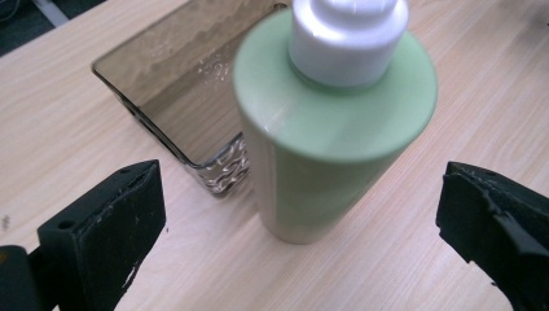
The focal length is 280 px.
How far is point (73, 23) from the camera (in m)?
0.383
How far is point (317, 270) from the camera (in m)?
0.246
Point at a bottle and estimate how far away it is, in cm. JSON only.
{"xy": [334, 71], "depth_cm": 9.0}
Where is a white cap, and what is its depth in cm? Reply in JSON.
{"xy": [347, 33], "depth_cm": 7.9}
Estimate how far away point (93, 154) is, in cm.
29.5
